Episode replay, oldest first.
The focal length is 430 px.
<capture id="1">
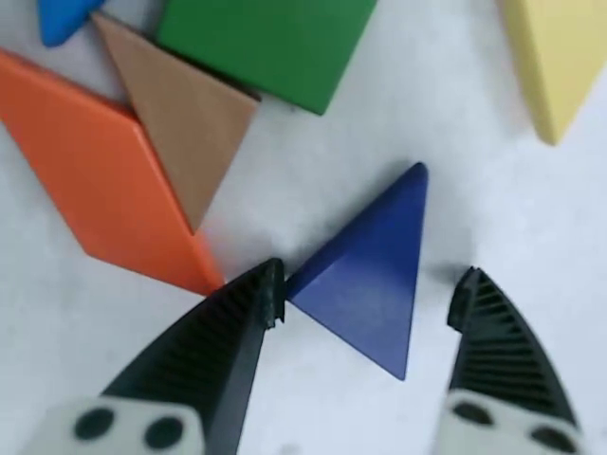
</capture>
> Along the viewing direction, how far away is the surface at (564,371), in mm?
138 millimeters
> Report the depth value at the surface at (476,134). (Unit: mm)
104 millimeters
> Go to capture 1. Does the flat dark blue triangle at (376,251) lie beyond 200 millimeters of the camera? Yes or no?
no
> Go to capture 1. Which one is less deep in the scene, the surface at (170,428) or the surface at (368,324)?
the surface at (170,428)
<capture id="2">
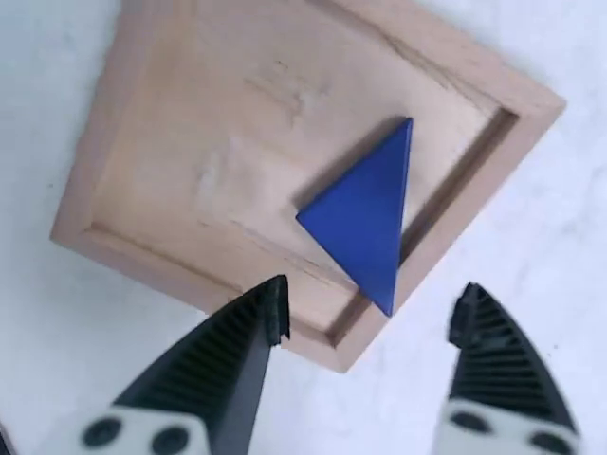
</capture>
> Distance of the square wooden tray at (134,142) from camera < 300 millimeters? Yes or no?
yes
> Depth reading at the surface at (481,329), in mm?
99 millimeters
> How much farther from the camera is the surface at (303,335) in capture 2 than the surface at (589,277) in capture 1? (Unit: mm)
53 millimeters
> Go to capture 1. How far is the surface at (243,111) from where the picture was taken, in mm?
89 millimeters
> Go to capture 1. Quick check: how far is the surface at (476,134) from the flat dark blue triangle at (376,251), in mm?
38 millimeters
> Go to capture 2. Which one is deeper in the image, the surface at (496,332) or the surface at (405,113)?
the surface at (405,113)
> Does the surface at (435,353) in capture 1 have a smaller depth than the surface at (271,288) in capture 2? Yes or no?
no
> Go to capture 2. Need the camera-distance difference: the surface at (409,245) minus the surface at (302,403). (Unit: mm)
-44 millimeters
